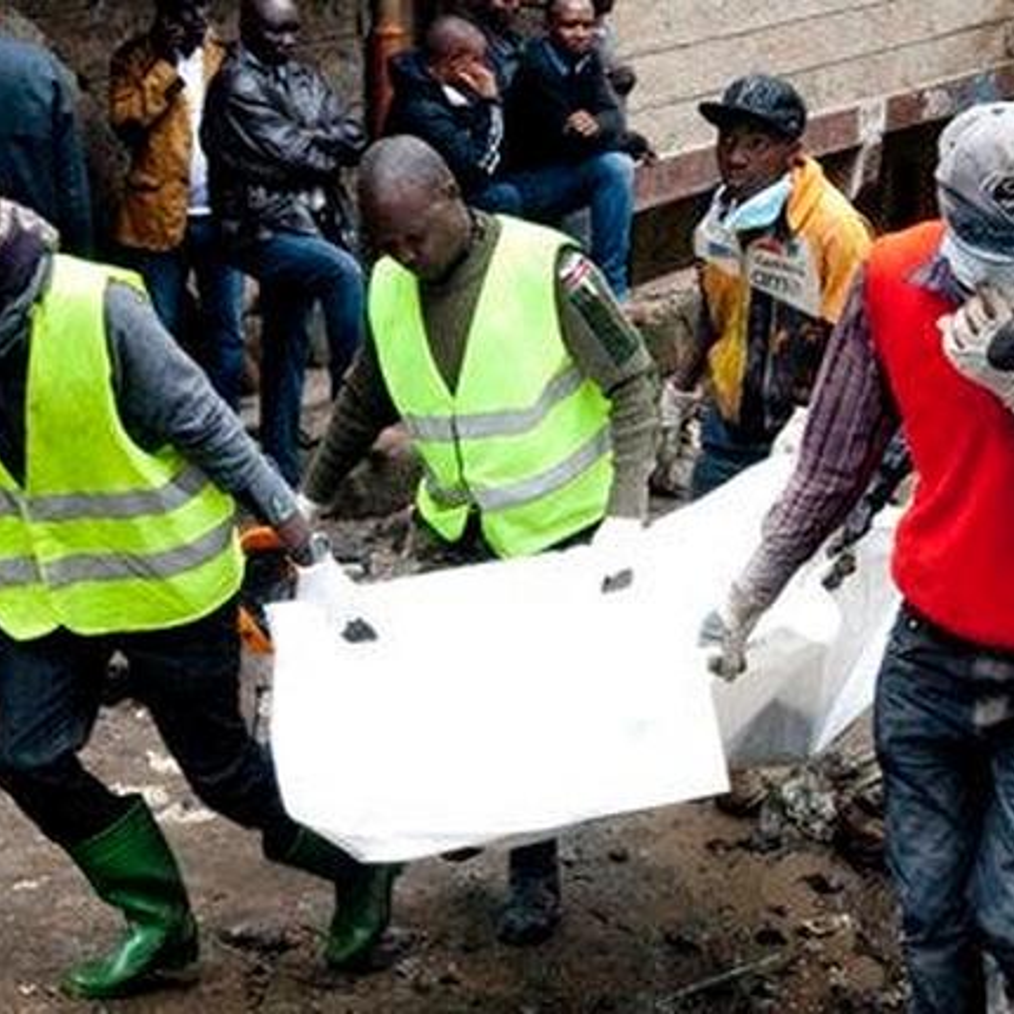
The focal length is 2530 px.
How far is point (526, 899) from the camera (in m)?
4.980
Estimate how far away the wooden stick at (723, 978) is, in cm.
495.7
